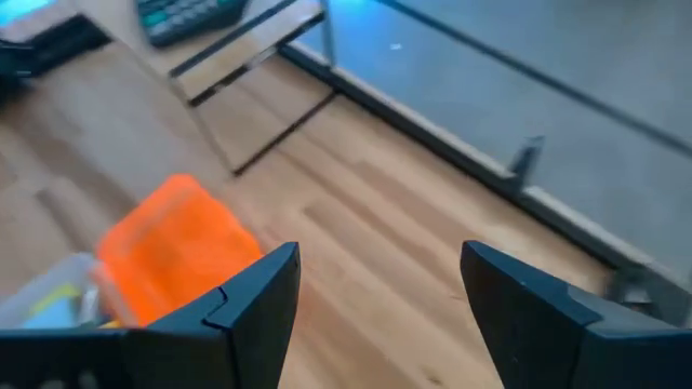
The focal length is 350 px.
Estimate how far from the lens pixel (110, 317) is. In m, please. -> 0.382
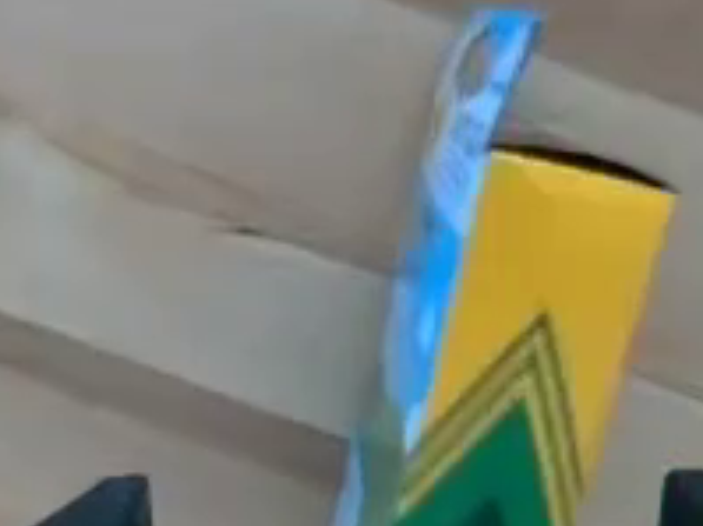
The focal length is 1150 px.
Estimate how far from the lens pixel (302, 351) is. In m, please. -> 0.246
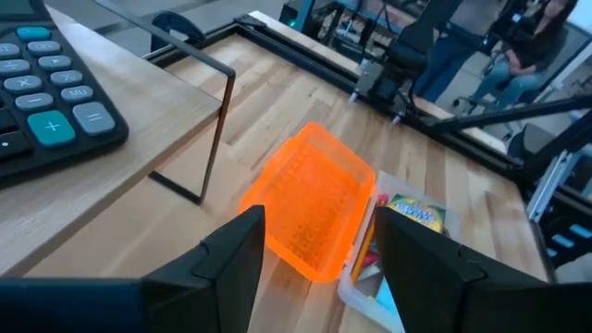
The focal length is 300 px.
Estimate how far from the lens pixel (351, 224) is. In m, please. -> 0.410
